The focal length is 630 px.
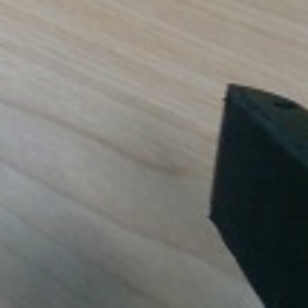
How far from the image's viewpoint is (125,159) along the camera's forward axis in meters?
0.139

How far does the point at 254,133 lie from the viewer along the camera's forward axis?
92 millimetres

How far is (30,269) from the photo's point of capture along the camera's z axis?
12.4 cm

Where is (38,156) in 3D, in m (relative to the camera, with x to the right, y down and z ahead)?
(-0.025, 0.001, 0.136)

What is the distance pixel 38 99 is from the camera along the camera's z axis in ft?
0.467

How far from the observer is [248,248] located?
0.094m

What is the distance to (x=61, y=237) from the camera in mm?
128

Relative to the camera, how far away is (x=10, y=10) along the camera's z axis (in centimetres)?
15.3

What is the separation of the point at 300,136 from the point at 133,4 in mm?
86

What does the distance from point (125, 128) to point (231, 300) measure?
42 mm

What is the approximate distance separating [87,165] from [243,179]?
0.049 metres

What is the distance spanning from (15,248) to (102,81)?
0.045 meters

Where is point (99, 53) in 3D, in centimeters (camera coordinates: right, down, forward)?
(-1.4, -2.4, 15.2)

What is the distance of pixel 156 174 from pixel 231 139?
43mm

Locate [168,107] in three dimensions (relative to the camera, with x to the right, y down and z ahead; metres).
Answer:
(0.003, -0.011, 0.148)

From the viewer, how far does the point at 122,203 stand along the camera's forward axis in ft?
0.441

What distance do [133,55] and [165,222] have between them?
4.3cm

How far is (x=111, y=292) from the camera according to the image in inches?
4.91
